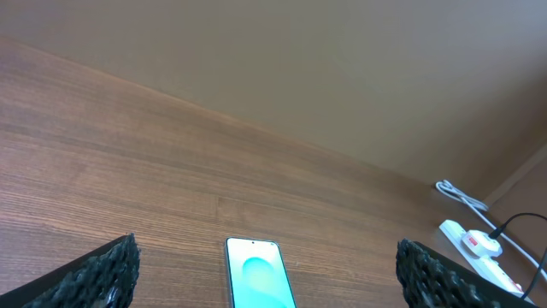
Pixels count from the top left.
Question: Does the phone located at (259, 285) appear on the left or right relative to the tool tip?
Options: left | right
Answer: left

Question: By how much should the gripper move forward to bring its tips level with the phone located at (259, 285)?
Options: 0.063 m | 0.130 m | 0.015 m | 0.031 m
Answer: 0.130 m

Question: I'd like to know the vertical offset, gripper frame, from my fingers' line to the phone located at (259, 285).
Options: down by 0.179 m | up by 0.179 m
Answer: down by 0.179 m

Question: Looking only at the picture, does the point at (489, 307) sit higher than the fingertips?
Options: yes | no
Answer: no

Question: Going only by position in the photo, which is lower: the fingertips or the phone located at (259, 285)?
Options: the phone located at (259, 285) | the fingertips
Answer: the phone located at (259, 285)

